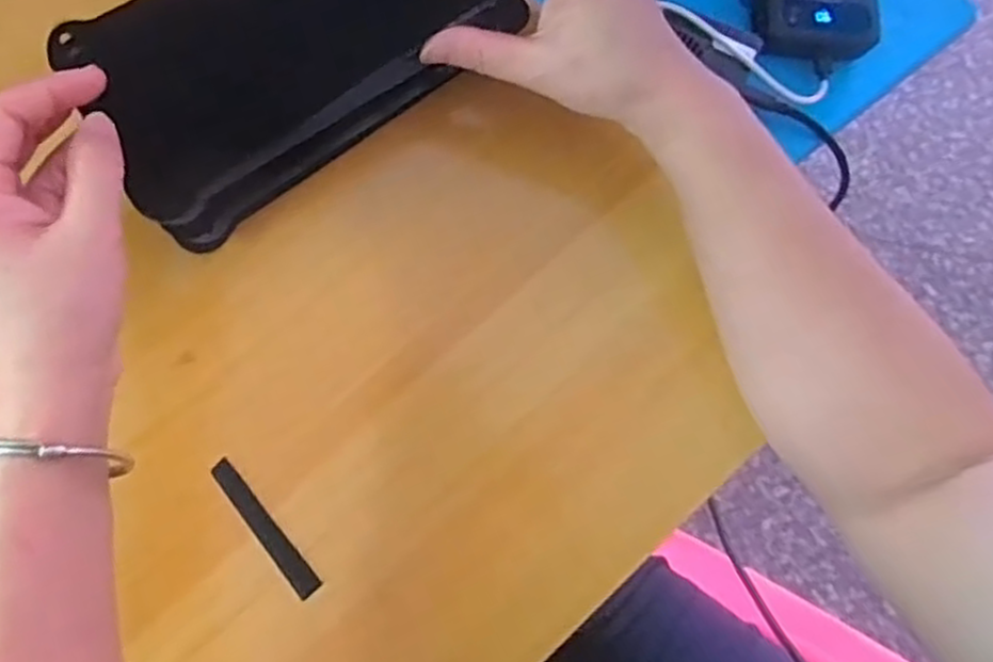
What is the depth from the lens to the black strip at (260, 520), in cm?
35.8
